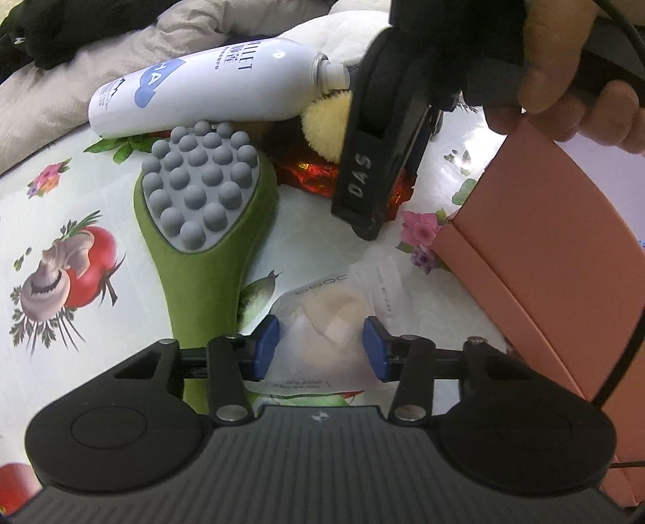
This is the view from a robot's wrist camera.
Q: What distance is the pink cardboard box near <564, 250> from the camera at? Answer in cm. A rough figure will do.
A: 12 cm
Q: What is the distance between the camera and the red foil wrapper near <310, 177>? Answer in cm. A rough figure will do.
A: 22 cm
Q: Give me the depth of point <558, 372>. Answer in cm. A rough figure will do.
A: 15 cm
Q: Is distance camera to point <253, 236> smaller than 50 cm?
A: yes
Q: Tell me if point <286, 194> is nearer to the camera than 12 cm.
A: no
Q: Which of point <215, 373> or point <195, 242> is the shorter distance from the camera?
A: point <215, 373>
